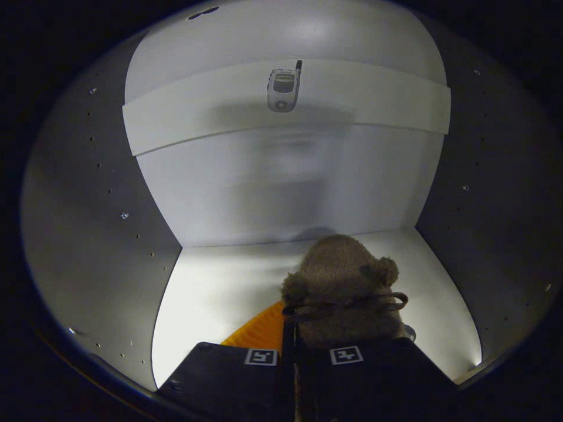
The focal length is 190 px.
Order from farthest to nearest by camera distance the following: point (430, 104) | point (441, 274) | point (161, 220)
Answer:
point (161, 220)
point (441, 274)
point (430, 104)

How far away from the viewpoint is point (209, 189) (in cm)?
18.6

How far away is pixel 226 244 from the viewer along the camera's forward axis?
0.792ft

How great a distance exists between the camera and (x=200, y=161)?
0.17 m

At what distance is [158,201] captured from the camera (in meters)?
0.19

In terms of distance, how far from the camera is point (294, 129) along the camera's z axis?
14.9 cm

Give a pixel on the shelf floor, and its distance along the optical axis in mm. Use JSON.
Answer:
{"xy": [209, 293], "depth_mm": 183}

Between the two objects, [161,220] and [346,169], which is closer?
[346,169]

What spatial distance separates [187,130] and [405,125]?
201 mm

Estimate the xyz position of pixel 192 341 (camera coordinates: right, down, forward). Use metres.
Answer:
(-0.093, 0.144, 0.130)

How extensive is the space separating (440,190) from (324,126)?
0.520ft

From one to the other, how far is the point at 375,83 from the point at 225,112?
0.13 metres

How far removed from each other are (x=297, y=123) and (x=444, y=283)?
0.803ft

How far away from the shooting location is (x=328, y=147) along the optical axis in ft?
0.52

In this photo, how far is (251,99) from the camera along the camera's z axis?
5.17 inches

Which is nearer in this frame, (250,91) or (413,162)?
(250,91)

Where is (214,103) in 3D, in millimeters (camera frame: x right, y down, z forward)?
(-59, -103, 131)

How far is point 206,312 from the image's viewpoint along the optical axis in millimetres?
162
